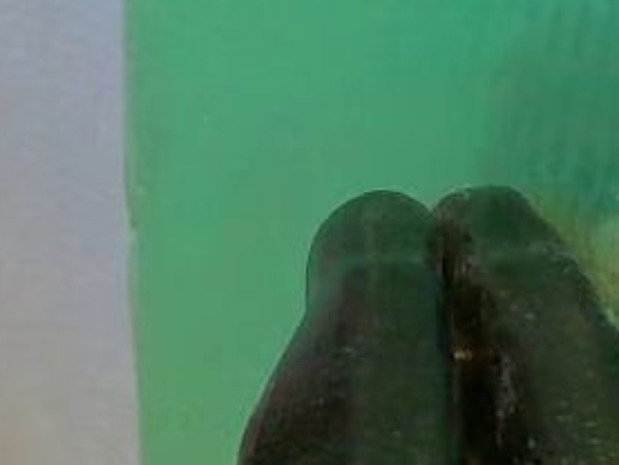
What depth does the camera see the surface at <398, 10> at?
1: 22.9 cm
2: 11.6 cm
2
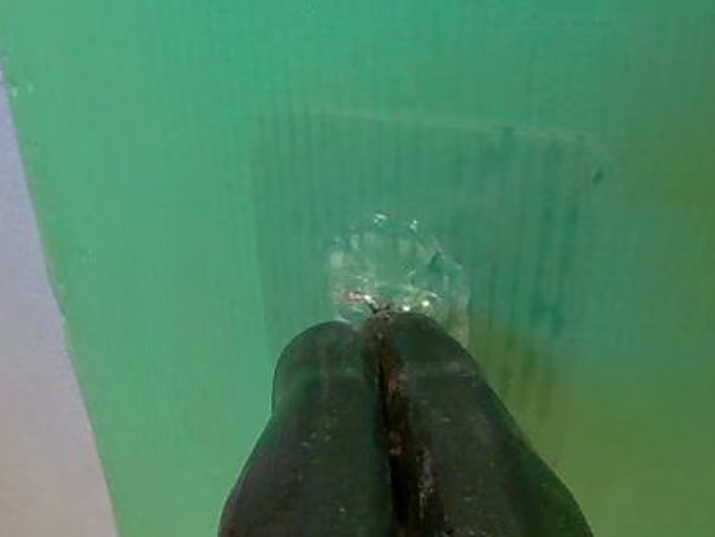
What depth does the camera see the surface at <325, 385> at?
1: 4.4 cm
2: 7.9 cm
2
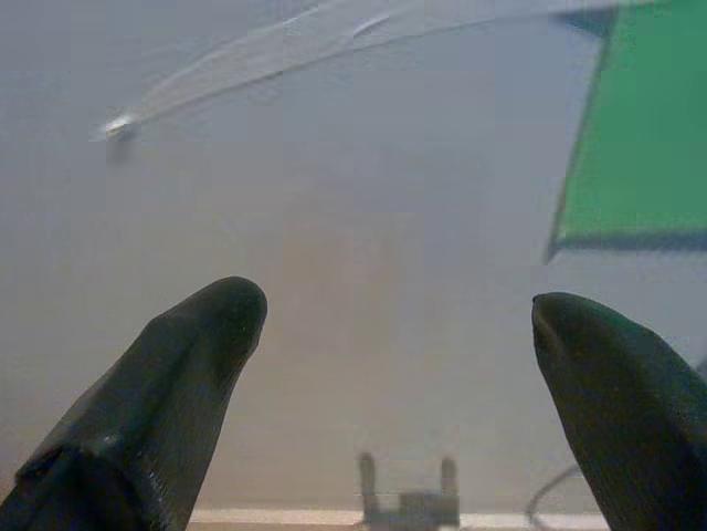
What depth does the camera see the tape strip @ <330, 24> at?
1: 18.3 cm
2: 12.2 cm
1
